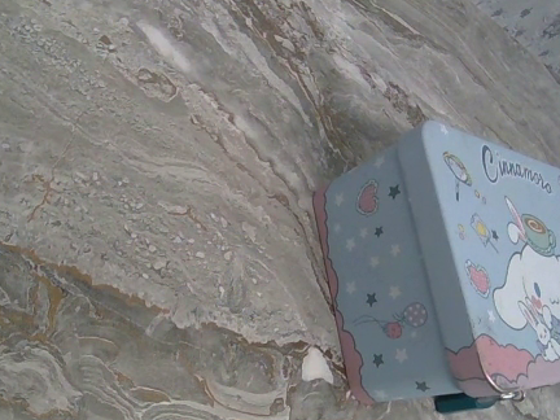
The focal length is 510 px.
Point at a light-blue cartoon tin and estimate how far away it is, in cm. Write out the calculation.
Pixel: (477, 261)
Edge pixels: (422, 124), (497, 395)
Size in pixels = √((497 − 422)² + (395 − 124)²) = 281 px
True size ≈ 12.4 cm
Depth = focal length × true size ÷ size in pixels = 510 × 12.4 ÷ 281 = 22.5 cm
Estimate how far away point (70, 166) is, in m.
0.21
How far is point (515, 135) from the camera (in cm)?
50.3
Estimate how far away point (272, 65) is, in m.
0.31
